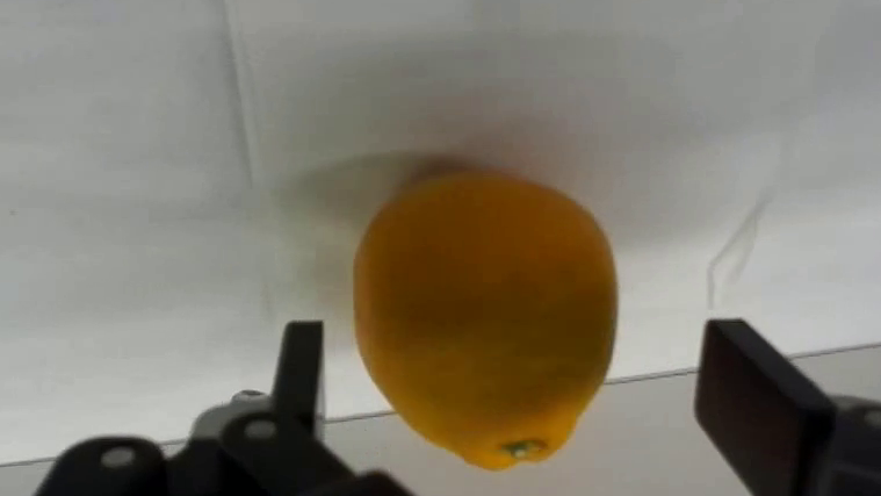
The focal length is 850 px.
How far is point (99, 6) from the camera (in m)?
0.180
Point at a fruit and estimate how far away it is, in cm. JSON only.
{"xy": [486, 311], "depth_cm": 17.7}
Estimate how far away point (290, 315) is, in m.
0.246
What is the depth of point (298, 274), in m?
0.235
